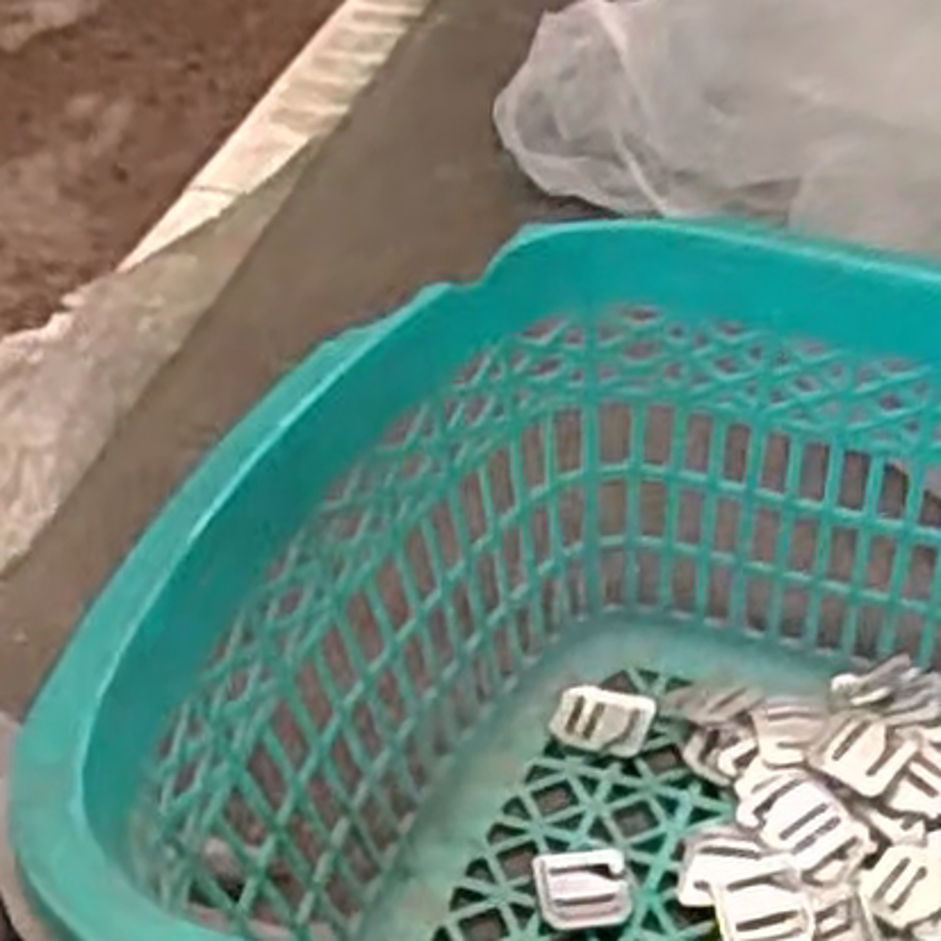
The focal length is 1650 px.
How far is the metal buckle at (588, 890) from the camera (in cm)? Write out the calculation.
Edges: (534, 890), (632, 890)
Actual span ~ 3.3 cm
Span in pixels = 632 - 534 = 98 px
Distance = focal length * actual span / span in pixels = 1650 * 3.3 / 98 = 55.6 cm
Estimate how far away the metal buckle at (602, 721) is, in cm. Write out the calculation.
Edges: (552, 713), (649, 732)
Actual span ~ 3.6 cm
Span in pixels = sqrt((649 - 552)**2 + (732 - 713)**2) = 99 px
Distance = focal length * actual span / span in pixels = 1650 * 3.6 / 99 = 60.0 cm
